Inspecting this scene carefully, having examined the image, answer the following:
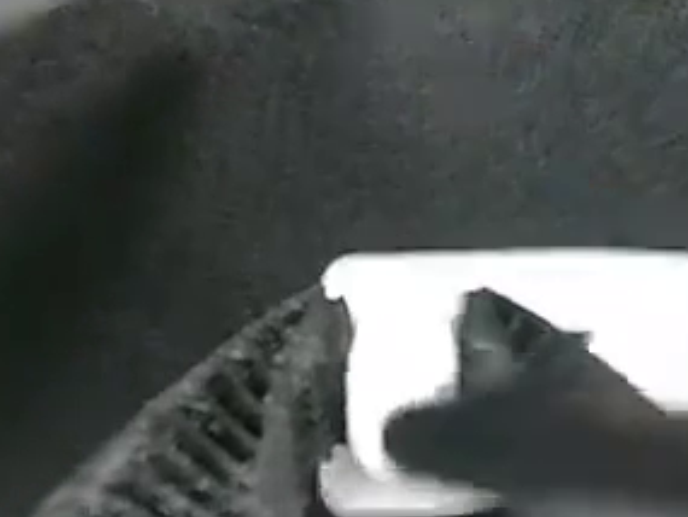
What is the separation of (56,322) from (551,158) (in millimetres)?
68

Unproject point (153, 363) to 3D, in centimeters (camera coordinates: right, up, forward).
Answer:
(-2.4, -1.3, 14.6)

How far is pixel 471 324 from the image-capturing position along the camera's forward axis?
124 millimetres

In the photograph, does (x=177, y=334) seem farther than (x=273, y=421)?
Yes

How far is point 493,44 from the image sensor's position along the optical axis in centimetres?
14.7

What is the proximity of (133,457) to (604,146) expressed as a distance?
0.08 metres

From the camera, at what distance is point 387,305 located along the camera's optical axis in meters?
0.13

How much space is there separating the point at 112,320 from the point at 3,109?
31 millimetres

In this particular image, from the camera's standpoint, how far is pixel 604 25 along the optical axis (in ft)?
0.48

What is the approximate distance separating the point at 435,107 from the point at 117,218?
0.146 ft

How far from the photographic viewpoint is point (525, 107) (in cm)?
14.6

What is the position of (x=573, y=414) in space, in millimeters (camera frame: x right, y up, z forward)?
(22, -15, 106)

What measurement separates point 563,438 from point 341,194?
54mm

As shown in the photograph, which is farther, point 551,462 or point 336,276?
point 336,276

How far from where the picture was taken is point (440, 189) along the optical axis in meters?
0.15

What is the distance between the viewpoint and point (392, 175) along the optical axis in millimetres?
146

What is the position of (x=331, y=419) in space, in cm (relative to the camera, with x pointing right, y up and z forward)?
(-0.1, -1.8, 12.3)

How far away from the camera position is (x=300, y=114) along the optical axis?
147 millimetres

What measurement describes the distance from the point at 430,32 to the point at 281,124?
0.02 metres

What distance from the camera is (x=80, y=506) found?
0.10 m
